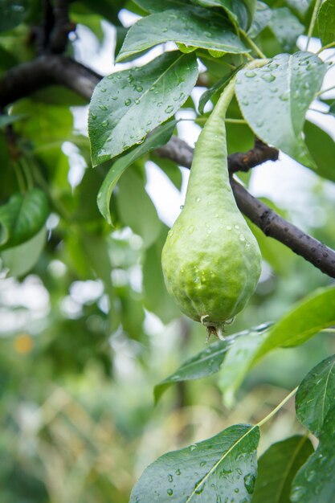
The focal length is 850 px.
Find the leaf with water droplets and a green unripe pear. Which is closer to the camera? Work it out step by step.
Leaf with water droplets: at (182, 31), depth ≈ 35.8 cm
Green unripe pear: at (212, 236), depth ≈ 32.5 cm
Compare the depths: 32.5 < 35.8
Closer: green unripe pear
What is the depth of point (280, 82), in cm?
31.4
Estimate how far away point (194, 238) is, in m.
0.328
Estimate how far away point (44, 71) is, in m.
0.516
